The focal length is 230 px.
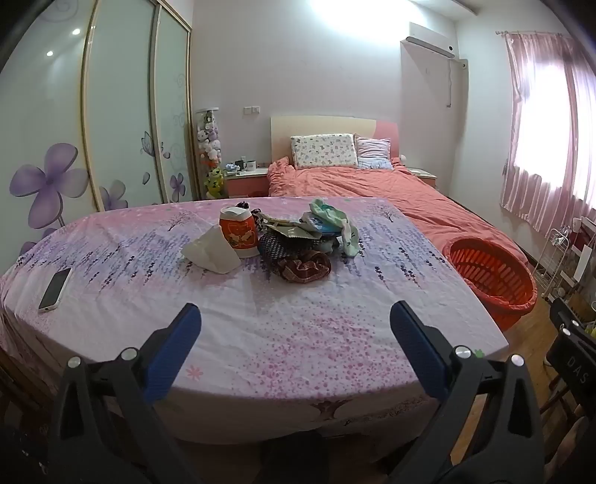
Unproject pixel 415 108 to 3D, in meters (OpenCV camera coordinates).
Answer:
(1.476, -1.663, 2.207)

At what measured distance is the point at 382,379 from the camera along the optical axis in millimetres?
203

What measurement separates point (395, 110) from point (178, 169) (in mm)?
2475

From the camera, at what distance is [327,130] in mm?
2224

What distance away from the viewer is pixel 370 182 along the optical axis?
183.0 cm

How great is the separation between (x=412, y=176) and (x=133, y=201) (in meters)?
2.415

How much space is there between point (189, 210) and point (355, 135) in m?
2.185

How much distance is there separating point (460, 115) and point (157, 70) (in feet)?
11.742

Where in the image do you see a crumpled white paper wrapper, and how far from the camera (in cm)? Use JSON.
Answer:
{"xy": [212, 252], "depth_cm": 36.6}

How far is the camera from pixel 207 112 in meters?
1.940

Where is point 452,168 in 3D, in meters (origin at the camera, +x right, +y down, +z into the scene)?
(2.250, -1.078, 2.636)

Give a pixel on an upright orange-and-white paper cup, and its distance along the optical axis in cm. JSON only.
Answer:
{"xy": [239, 232], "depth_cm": 39.2}

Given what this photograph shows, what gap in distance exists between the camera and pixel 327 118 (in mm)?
2182

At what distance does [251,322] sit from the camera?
0.922 feet

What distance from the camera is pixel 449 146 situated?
247.3 centimetres

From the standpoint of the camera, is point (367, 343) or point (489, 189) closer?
point (367, 343)

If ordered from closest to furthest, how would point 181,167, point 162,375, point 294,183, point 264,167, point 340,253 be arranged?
point 162,375 → point 340,253 → point 294,183 → point 181,167 → point 264,167

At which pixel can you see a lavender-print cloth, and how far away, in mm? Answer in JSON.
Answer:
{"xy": [261, 317], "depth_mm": 289}

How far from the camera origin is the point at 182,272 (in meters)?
0.366

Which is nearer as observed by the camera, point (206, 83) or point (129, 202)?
point (129, 202)
